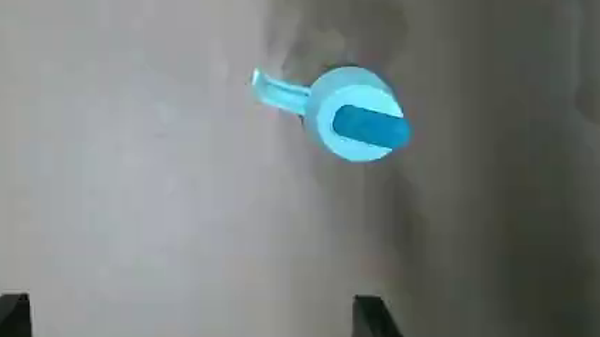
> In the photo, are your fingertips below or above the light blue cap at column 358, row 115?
Below
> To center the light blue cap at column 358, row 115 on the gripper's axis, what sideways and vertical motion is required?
9.5 cm to the right, 3.1 cm up
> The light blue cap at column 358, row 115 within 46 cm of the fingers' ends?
Yes
